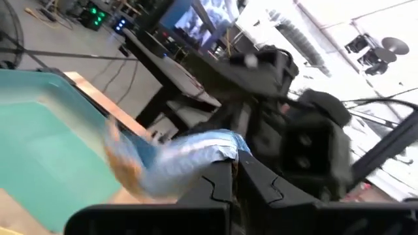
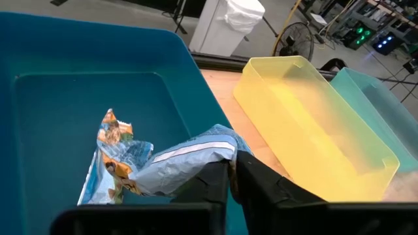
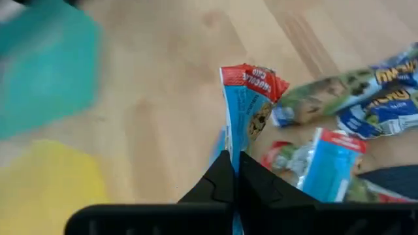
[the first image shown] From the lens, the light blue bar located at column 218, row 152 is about 0.10 m away.
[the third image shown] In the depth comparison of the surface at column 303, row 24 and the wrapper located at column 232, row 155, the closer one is the wrapper located at column 232, row 155.
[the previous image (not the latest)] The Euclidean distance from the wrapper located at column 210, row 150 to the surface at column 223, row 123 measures 0.14 m.
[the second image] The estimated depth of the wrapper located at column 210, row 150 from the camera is 0.10 m.
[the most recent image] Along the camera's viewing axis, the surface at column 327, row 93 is 0.19 m out.
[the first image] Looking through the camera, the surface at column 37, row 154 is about 0.33 m away.
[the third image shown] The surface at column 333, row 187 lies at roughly 0.16 m from the camera.
